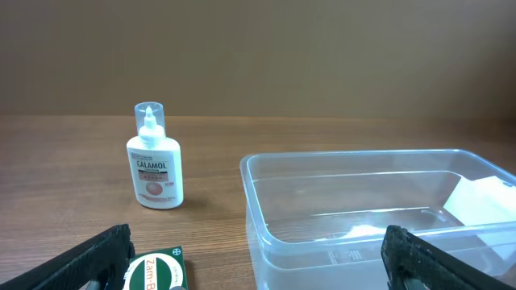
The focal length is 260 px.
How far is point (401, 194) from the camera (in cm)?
37.0
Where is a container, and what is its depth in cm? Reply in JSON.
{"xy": [328, 197], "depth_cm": 34.8}
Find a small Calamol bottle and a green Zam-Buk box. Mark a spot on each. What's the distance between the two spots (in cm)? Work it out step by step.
Small Calamol bottle: pixel (153, 149), depth ≈ 29.4 cm
Green Zam-Buk box: pixel (156, 273), depth ≈ 23.6 cm
Offset in the image plane ≈ 11.5 cm
Depth offset = 29.4 − 23.6 = 5.8 cm
Distance = √(offset in the image plane² + depth offset²) = √(11.5² + 5.8²) = 12.9 cm
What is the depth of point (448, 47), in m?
0.640
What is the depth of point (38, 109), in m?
0.551
